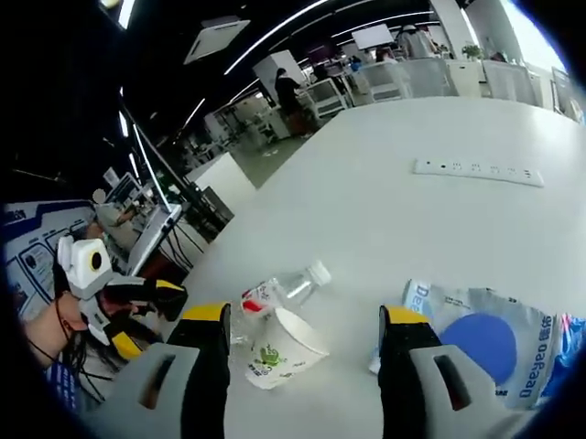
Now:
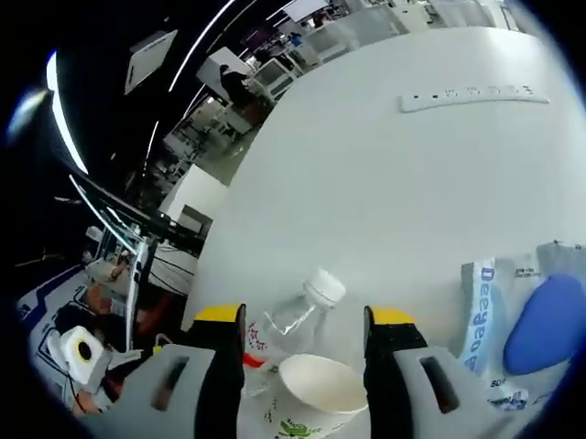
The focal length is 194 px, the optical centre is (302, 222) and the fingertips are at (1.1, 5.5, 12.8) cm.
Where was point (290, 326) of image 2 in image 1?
[291, 292]
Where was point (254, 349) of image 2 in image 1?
[258, 298]
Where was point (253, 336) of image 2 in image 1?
[261, 289]
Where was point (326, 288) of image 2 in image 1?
[320, 273]
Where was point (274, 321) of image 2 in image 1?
[280, 284]
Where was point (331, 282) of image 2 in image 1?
[325, 270]
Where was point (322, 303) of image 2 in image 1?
[316, 282]
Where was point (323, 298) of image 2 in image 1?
[317, 279]
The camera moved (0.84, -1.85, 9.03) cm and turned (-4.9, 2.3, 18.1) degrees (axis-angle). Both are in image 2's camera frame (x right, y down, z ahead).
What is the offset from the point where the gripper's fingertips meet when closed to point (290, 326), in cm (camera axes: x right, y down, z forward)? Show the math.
Match in image 1: (291, 292)
Lens distortion: too large to triangulate
Depth by eye ≈ 14.1 cm
Right of the camera ≈ -0.9 cm
Down from the camera ≈ 8.5 cm
Offset = (right, down, depth) - fingertips = (-0.9, 8.5, 14.1) - (1.1, 5.5, 12.8) = (-2.0, 3.0, 1.3) cm
Between the fingers? no
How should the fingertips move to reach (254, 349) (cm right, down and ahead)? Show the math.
Match in image 1: (258, 298)
Lens distortion: too large to triangulate
Depth by eye ≈ 13.3 cm
Right of the camera ≈ -4.0 cm
Down from the camera ≈ 10.7 cm
Offset = (right, down, depth) - fingertips = (-4.0, 10.7, 13.3) - (1.1, 5.5, 12.8) = (-5.1, 5.2, 0.5) cm
Between the fingers? no
